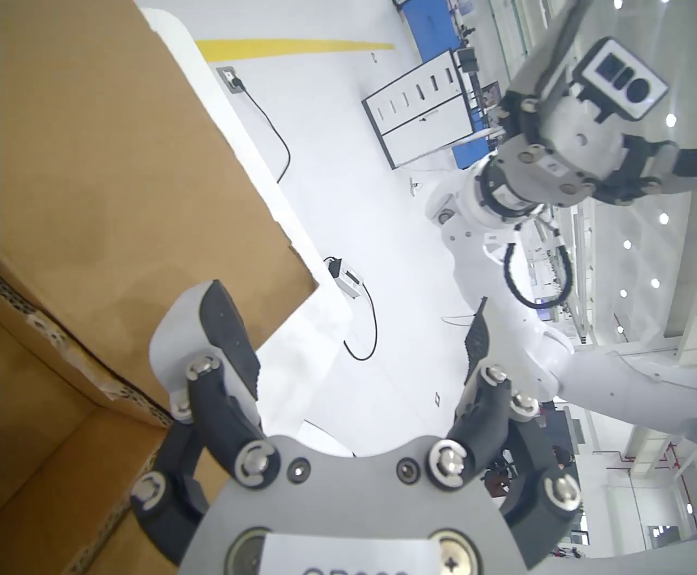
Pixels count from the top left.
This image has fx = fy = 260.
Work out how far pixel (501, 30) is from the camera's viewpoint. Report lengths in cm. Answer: 417.8 centimetres
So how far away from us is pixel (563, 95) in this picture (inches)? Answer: 5.9 inches
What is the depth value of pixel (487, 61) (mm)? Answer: 4504 millimetres
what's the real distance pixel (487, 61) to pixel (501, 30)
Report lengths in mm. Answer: 502 millimetres
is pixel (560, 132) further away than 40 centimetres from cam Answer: no
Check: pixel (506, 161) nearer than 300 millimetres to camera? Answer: yes
